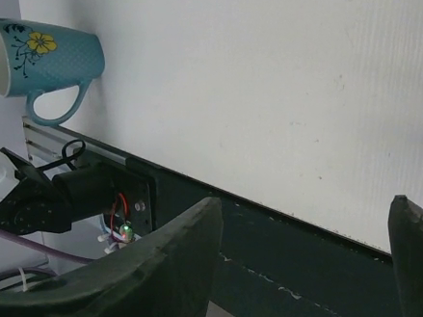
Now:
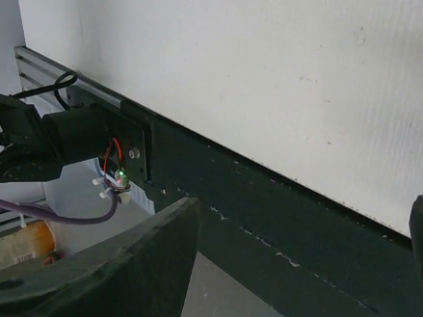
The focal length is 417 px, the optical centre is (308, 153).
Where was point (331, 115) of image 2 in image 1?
[320, 152]
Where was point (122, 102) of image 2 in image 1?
[127, 159]
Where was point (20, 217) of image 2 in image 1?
[23, 282]
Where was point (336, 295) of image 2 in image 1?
out of view
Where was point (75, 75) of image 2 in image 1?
[83, 140]
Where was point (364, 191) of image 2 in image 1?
[354, 218]
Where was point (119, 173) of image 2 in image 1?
[124, 228]
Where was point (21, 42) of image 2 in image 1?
[29, 112]
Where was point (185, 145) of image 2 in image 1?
[188, 194]
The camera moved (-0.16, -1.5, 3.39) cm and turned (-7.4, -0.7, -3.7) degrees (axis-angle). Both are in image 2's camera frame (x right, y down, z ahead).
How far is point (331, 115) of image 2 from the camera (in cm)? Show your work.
Same point in image 1: (320, 152)
Lens distortion: small
Without the rotation = (320, 152) rotated by (7.4, 0.7, 3.7) degrees = (327, 99)
Shift in y = 99 - 115 = -16 px
Pixels from centre = 99 - 153 = -54 px
Depth = (focal length * move down - pixels from centre * move ahead) / shift = (417 * (-1.5) - (-54) * 3.39) / (-16) = (-625.5 - (-183.06)) / (-16) = -442.44 / (-16) = 27.7 cm
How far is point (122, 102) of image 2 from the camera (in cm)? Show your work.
Same point in image 1: (127, 159)
Lens distortion: small
Without the rotation = (127, 159) rotated by (7.4, 0.7, 3.7) degrees = (133, 93)
Shift in x = 133 - 122 = 11 px
Pixels from centre = 133 - 308 = -175 px
Depth = (focal length * move right - pixels from centre * move ahead) / shift = (417 * (-0.16) - (-175) * 3.39) / 11 = (-66.72 - (-593.25)) / 11 = 526.53 / 11 = 47.9 cm
